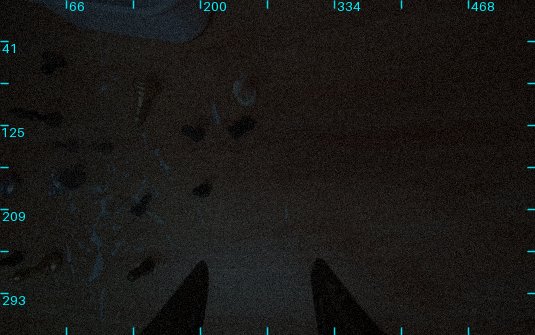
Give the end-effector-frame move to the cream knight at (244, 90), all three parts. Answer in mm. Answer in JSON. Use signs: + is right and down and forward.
{"right_mm": -20, "down_mm": -63, "forward_mm": 152}
